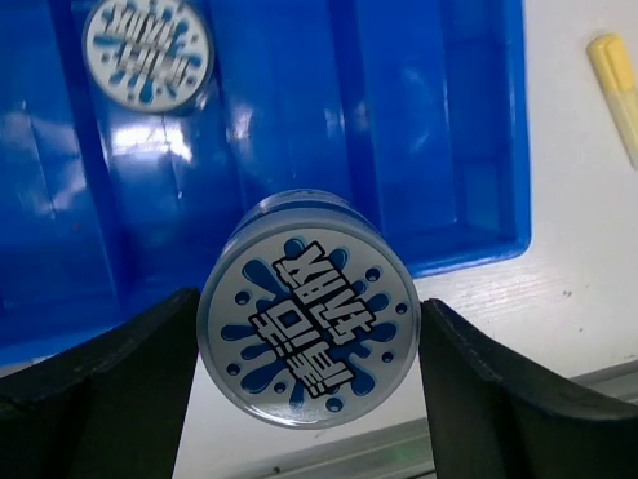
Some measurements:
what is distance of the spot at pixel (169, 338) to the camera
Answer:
11.9 cm.
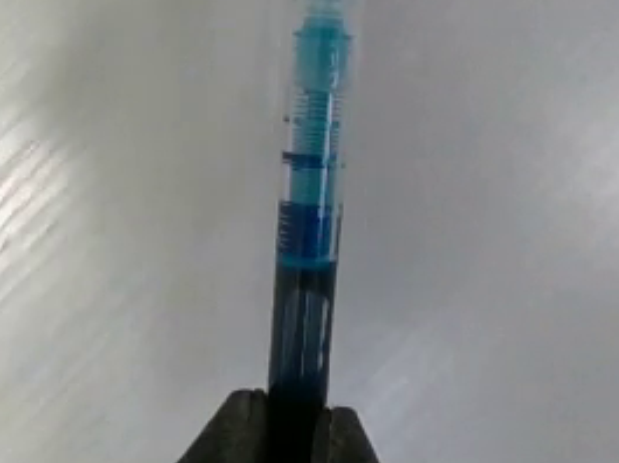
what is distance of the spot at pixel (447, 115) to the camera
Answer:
20.9 cm.
